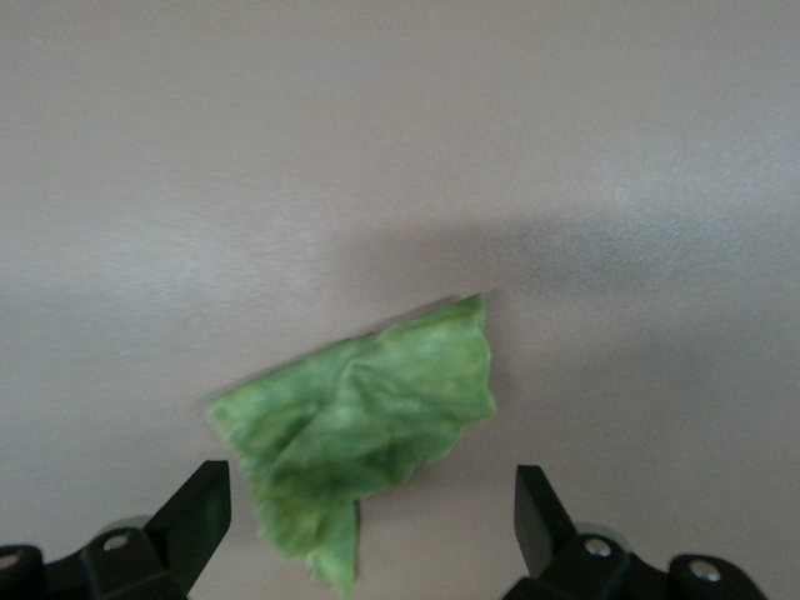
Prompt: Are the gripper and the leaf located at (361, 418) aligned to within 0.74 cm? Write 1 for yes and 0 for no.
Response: 0

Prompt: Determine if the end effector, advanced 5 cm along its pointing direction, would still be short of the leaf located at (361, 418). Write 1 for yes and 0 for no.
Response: 0

